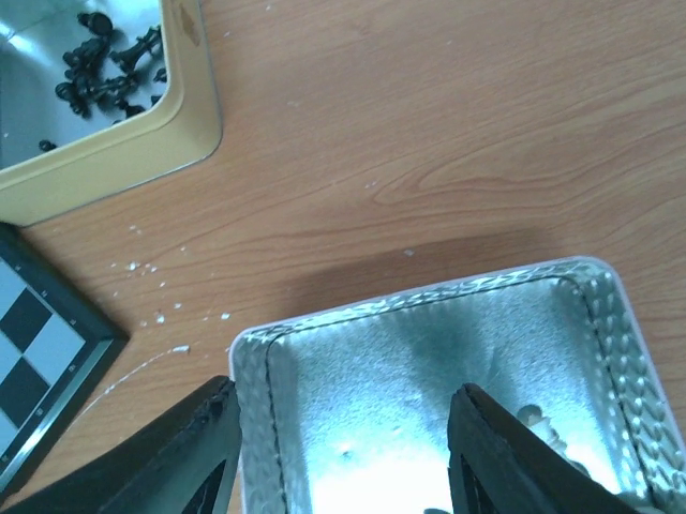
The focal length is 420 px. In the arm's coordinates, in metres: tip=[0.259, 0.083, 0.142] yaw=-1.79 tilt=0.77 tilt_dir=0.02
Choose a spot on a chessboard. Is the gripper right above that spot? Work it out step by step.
Chessboard: pixel (60, 343)
Spot straight below the gripper: (405, 380)
Gap right in the picture ≈ -0.209 m
Gap up in the picture ≈ 0.020 m
Picture right, in the arm's axes = (cos(yaw), sin(yaw)) = (cos(-1.79), sin(-1.79)) = (-0.217, -0.976)
Picture up, in the arm's axes = (-sin(yaw), cos(yaw)) = (0.976, -0.217)
Move = gap right · picture right + gap up · picture up = -0.209 · (-0.217, -0.976) + 0.020 · (0.976, -0.217) = (0.065, 0.200) m
Target = tip + move = (0.259, 0.083) + (0.065, 0.200) = (0.324, 0.283) m
Distance to move = √(0.065² + 0.200²) = 0.210 m
Lined up (within 0.02 m)? 0.210 ≥ 0.02, so no
